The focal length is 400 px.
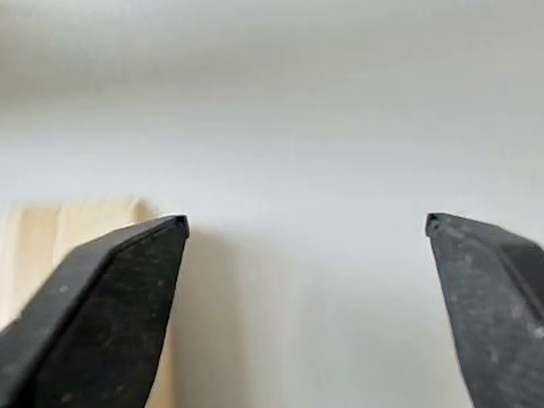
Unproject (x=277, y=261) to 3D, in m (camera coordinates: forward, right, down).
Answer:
(0.123, 0.002, 0.018)

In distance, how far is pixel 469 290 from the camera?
0.239ft

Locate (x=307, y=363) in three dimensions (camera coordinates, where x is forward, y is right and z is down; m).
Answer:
(0.110, 0.010, 0.044)

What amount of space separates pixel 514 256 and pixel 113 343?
0.221 feet

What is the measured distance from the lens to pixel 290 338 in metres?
0.11

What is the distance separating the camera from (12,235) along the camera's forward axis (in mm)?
128

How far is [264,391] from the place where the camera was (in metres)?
0.11

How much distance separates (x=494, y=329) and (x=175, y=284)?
6.8 centimetres

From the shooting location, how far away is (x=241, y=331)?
0.381 ft

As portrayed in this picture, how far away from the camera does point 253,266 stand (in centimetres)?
12.4

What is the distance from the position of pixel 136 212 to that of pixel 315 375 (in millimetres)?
70

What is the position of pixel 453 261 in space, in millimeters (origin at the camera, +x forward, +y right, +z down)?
(81, 38, 12)

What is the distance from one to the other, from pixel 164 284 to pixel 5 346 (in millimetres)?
36

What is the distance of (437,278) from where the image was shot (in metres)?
0.10

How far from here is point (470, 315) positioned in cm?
7.2

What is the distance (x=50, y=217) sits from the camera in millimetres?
129

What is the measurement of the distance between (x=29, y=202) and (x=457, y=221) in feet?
0.45
